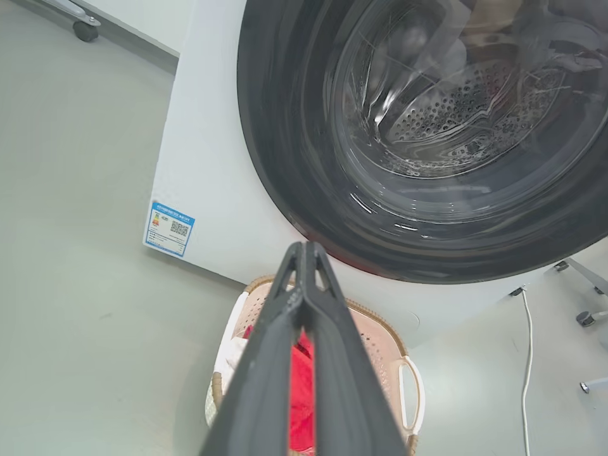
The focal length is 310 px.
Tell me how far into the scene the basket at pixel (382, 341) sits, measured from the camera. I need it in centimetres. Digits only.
51.4
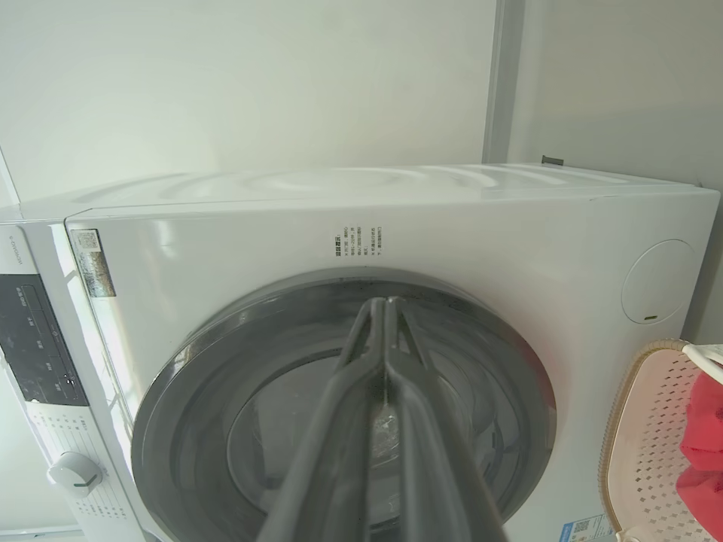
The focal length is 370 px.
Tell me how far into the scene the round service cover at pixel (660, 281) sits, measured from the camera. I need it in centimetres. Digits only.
41.6
